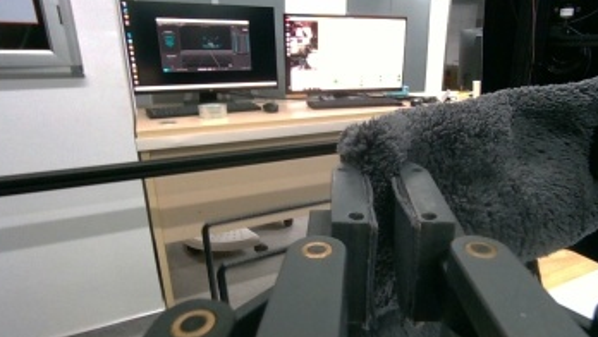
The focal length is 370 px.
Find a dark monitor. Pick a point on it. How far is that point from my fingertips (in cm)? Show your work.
Where the fingertips would meet: pixel (370, 195), depth ≈ 11.4 cm
Dark monitor: pixel (344, 49), depth ≈ 175.9 cm
Ahead = object depth − fingertip depth = 175.9 − 11.4 = 164.5 cm
Right of the fingertips ≈ 1.6 cm
Down from the fingertips ≈ -58.1 cm
Distance = √(ahead² + right² + down²) = √(164.5² + 1.6² + (-58.1)²) = 174.5 cm
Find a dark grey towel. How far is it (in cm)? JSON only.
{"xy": [500, 145], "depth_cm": 15.2}
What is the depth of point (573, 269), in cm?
68.4
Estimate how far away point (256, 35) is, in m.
1.652
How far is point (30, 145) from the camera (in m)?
1.035
